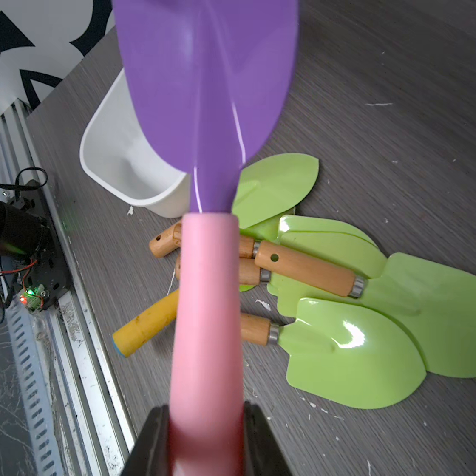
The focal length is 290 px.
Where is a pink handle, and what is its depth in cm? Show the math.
Location: (190, 420)
Opposite edges: (173, 361), (242, 361)
Apparent size = 242 - 173 = 69 px
Real size ≈ 1.9 cm
Depth = focal length * real size / apparent size = 290 * 1.9 / 69 = 8.0 cm
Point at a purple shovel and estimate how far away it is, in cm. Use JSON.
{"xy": [181, 91], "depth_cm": 8.8}
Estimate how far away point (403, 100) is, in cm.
26.6
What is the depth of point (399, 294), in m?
0.223
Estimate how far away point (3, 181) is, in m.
0.497
